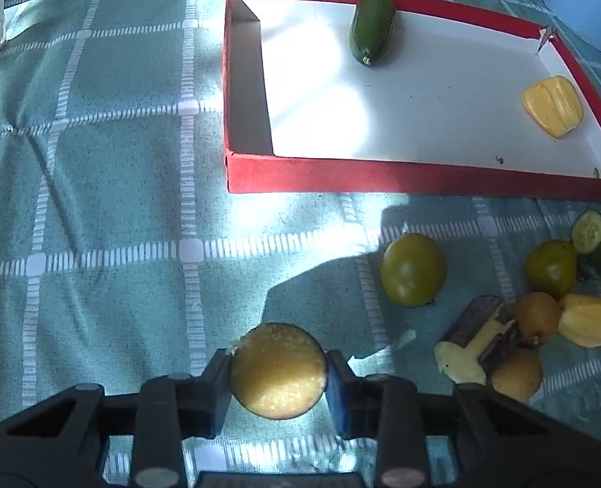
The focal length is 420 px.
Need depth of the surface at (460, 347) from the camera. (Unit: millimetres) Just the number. 180
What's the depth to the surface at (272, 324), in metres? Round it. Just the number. 0.14
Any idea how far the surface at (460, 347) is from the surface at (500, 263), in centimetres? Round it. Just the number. 8
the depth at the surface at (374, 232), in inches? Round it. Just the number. 9
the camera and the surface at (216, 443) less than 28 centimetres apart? Yes
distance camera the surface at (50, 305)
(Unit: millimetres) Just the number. 189
